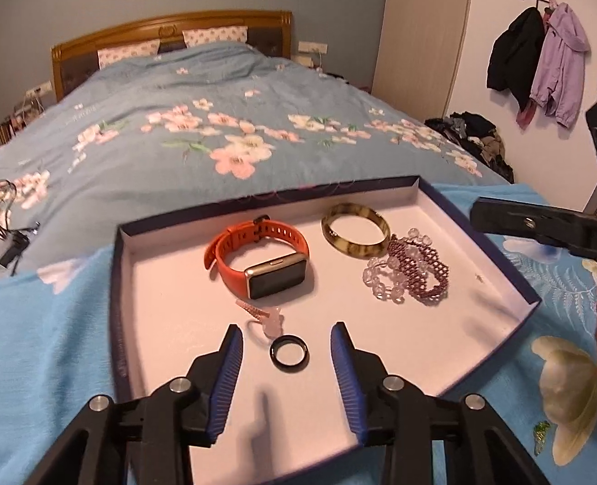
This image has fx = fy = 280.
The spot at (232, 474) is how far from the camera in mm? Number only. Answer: 101
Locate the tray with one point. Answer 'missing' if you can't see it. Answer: (511, 280)
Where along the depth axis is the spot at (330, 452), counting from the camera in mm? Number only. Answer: 115
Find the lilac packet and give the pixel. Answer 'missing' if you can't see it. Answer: missing
